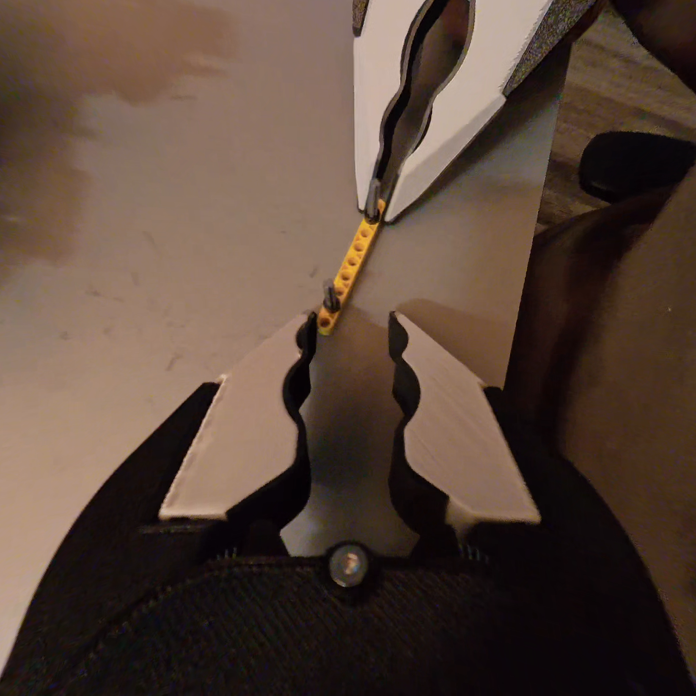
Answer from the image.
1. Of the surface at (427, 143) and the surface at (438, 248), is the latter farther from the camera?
yes
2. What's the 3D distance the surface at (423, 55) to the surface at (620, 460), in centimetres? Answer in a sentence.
They're about 23.7 centimeters apart.
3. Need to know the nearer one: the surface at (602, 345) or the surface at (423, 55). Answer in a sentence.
The surface at (602, 345) is closest.
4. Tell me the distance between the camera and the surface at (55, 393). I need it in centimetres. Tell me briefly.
Depth: 13.8 centimeters.
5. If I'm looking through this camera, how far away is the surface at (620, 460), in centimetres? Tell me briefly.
Depth: 13.2 centimeters.
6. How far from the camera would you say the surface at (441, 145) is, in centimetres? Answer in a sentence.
It's 14.0 centimeters away.
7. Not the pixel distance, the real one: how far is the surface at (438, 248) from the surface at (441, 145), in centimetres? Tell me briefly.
About 4.7 centimeters, straight-line.
